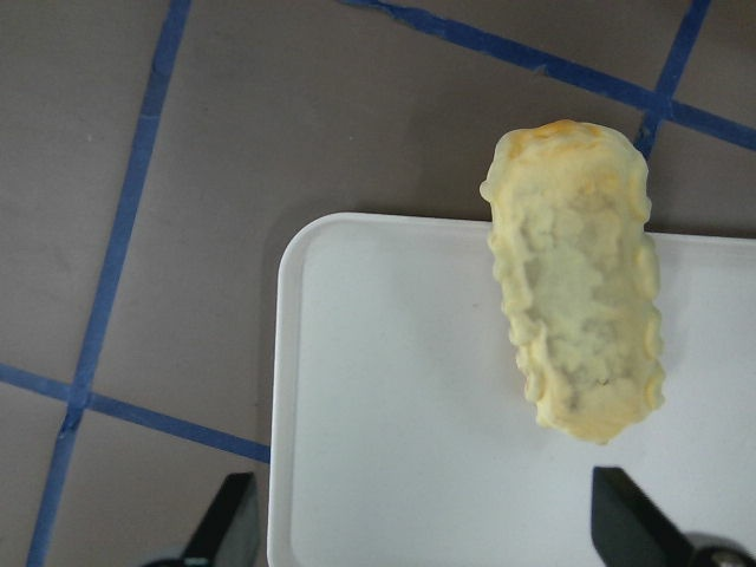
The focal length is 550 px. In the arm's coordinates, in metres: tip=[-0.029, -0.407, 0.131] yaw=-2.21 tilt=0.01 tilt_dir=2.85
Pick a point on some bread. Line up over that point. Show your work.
Bread: pixel (579, 284)
Going straight down, the gripper lands at: (402, 363)
Error right in the image ≈ 0.074 m
Error up in the image ≈ 0.046 m
Image right, in the arm's axes = (cos(yaw), sin(yaw)) = (cos(-2.21), sin(-2.21)) = (-0.597, -0.803)
Image up, in the arm's axes = (-sin(yaw), cos(yaw)) = (0.803, -0.597)
Move = error right × image right + error up × image up = 0.074 × (-0.597, -0.803) + 0.046 × (0.803, -0.597) = (-0.007, -0.087) m
Goal = tip + move = (-0.029, -0.407) + (-0.007, -0.087) = (-0.036, -0.494) m
Distance to move = √((-0.007)² + (-0.087)²) = 0.087 m
Lined up to begin with (within 0.02 m)? 0.087 ≥ 0.02, so no
